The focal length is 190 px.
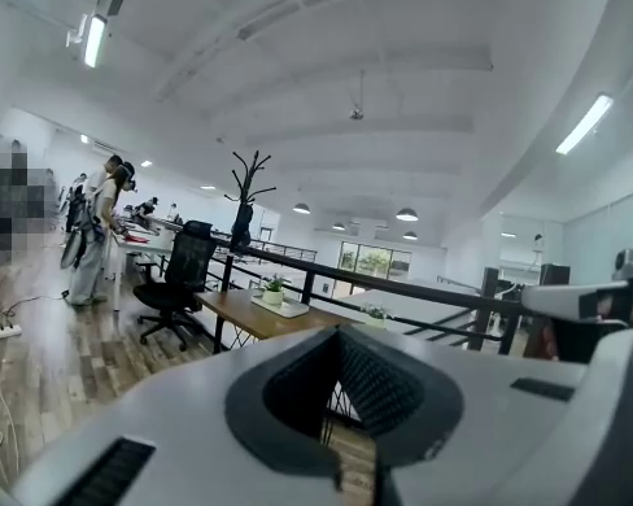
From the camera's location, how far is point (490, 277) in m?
1.848

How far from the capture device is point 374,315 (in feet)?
3.463

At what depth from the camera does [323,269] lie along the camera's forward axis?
1420 mm

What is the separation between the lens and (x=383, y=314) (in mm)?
1034

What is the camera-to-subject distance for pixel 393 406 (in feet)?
0.215

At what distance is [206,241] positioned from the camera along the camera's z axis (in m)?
1.920

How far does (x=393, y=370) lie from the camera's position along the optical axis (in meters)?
0.070
